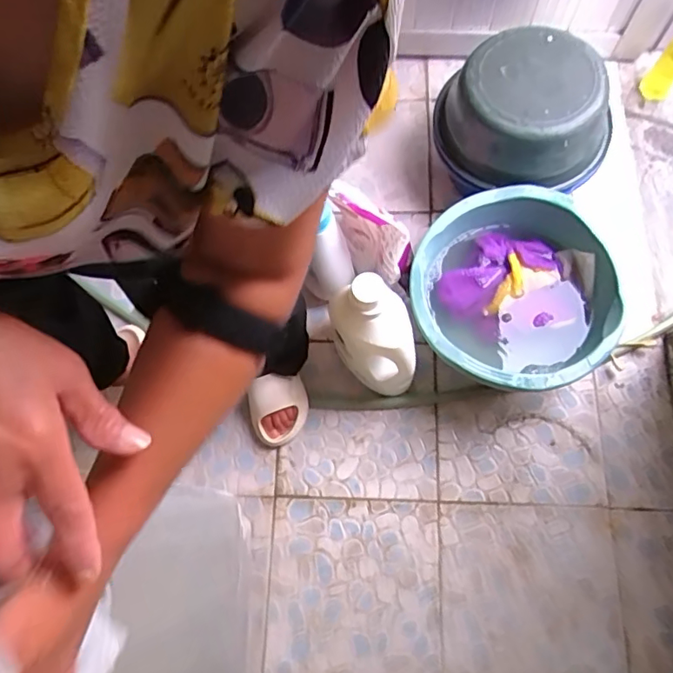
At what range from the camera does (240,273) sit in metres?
0.305

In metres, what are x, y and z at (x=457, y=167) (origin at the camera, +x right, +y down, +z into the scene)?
(0.244, -0.341, 1.080)

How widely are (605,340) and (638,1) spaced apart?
85.6 cm

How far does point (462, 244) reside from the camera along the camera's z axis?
41.17 inches

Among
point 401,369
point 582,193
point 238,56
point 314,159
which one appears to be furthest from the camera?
point 582,193

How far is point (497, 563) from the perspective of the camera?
0.917 m

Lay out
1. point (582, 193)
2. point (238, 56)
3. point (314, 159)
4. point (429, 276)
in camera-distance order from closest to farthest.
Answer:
point (238, 56) → point (314, 159) → point (429, 276) → point (582, 193)

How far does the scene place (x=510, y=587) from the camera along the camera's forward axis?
2.974 feet

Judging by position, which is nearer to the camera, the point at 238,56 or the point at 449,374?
the point at 238,56

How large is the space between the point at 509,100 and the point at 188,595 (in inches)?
38.50

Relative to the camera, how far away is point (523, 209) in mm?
1006

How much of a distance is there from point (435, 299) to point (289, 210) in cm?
78.9

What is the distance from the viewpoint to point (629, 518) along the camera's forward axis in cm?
92.9

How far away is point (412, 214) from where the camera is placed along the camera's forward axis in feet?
3.890

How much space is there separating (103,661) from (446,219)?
815mm

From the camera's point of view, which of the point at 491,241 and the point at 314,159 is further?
the point at 491,241

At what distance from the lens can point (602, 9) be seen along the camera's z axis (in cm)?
119.4

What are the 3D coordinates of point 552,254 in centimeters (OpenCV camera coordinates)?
(40.0, -15.2, 99.2)

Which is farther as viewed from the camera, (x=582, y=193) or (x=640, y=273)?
(x=582, y=193)

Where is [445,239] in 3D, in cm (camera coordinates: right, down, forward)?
(20.6, -18.3, 100.9)

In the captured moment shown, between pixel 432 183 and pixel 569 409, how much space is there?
0.550 metres

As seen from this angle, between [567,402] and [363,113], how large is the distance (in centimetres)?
91.9

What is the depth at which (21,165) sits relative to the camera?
0.196 metres
